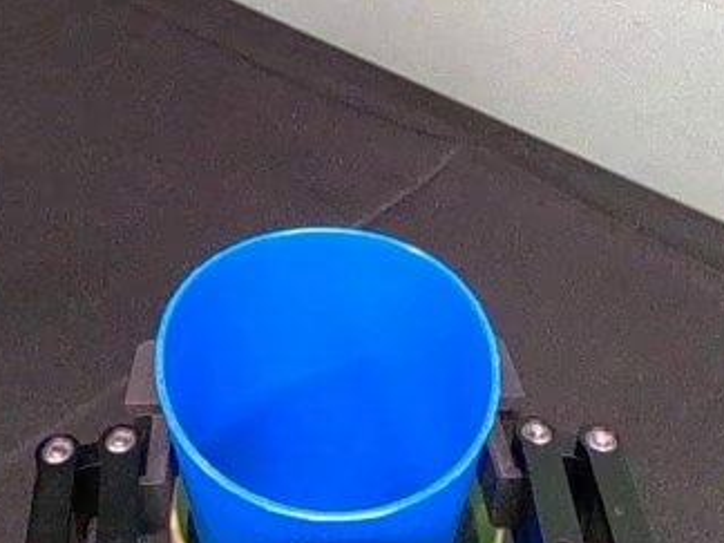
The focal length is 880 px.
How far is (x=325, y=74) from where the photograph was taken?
1.617 feet

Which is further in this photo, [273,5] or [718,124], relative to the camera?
[273,5]

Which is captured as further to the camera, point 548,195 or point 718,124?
point 718,124

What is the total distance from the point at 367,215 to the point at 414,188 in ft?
0.105

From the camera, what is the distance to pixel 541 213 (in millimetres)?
407

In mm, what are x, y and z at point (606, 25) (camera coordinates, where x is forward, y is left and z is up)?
(693, -189, 192)

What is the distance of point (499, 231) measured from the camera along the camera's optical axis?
395 mm

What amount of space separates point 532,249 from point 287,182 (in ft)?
0.376

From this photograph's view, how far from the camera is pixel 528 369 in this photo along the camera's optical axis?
0.333 metres

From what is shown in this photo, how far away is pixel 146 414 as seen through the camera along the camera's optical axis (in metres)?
0.168

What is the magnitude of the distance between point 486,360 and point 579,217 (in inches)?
10.07

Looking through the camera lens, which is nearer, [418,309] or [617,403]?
[418,309]

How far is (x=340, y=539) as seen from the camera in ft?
0.480

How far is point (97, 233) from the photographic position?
0.370m

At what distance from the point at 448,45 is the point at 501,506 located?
0.692 metres

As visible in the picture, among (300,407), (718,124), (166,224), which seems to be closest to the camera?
(300,407)

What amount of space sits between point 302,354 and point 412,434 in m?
0.028

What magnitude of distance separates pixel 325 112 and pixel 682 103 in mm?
344

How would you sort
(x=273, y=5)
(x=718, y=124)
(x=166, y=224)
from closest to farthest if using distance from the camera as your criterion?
(x=166, y=224), (x=718, y=124), (x=273, y=5)

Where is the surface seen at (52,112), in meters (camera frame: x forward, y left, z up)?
(0.442, 0.162, 0.083)

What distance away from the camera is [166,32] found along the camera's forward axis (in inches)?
20.47

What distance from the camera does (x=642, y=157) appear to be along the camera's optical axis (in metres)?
0.729

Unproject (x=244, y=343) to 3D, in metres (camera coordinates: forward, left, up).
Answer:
(0.184, 0.025, -0.015)
